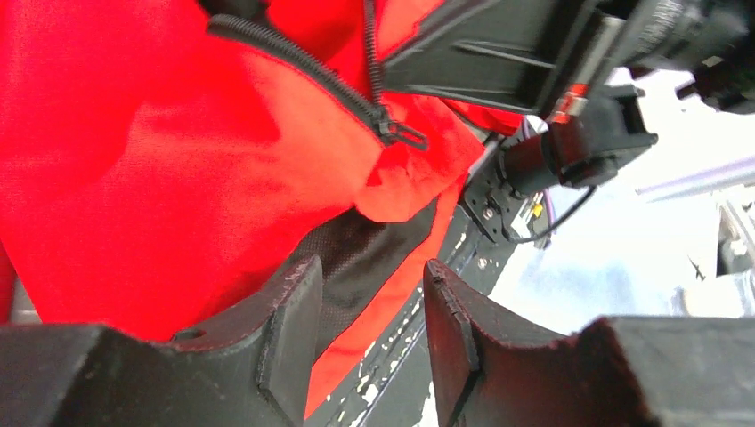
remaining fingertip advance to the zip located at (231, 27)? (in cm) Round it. 6 cm.
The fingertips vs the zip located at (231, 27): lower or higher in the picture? Lower.
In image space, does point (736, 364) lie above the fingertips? No.
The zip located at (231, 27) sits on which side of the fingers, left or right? Left.
